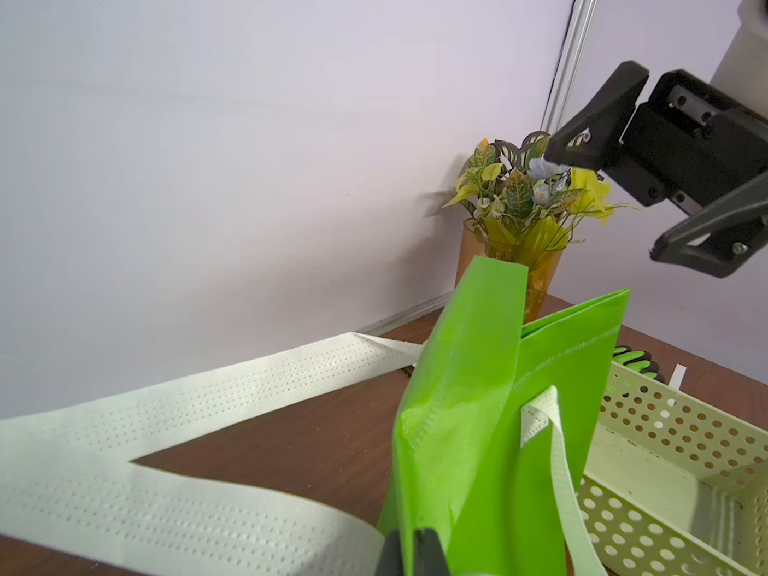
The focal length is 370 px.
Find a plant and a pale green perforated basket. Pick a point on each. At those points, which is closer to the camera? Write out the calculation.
Plant: at (526, 197), depth: about 56.0 cm
Pale green perforated basket: at (693, 482), depth: about 42.9 cm
Comparison: 42.9 < 56.0
Answer: pale green perforated basket
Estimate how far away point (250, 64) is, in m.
0.35
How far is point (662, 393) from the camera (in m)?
0.44
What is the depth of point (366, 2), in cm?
41.7
